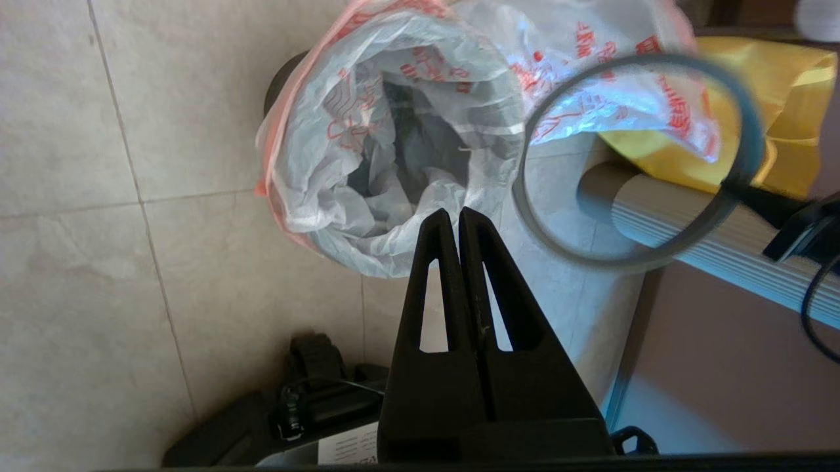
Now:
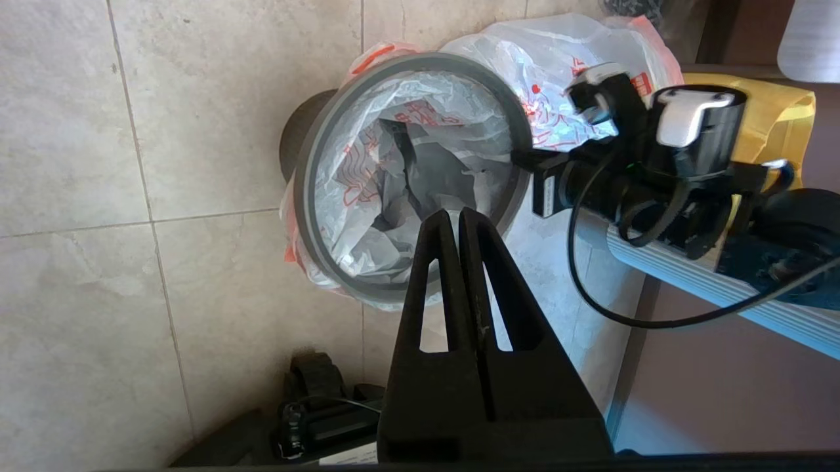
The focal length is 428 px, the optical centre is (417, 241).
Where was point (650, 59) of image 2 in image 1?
[660, 22]
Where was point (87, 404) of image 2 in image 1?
[86, 388]
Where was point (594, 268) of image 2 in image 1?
[598, 244]
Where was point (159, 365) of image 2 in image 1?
[157, 348]
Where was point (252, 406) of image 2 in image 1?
[253, 388]
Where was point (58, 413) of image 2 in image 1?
[56, 397]
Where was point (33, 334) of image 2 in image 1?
[25, 319]
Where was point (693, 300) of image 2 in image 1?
[699, 276]
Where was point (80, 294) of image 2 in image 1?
[71, 278]
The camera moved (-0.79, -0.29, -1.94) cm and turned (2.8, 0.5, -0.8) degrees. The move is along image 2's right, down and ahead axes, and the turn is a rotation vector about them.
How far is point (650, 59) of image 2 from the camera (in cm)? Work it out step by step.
In image 1: (660, 22)
Lens distortion: small
Corrected for the turn = (660, 22) rotated by (-2.8, -0.5, 0.8) degrees = (652, 52)
Shift in y = 52 - 59 = -7 px, too small to triangulate
Estimated depth ≈ 61.2 cm
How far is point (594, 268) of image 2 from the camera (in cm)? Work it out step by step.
In image 1: (598, 244)
Lens distortion: small
Corrected for the turn = (598, 244) rotated by (-2.8, -0.5, 0.8) degrees = (594, 267)
Shift in y = 267 - 268 = -1 px, too small to triangulate
Estimated depth ≈ 107.4 cm
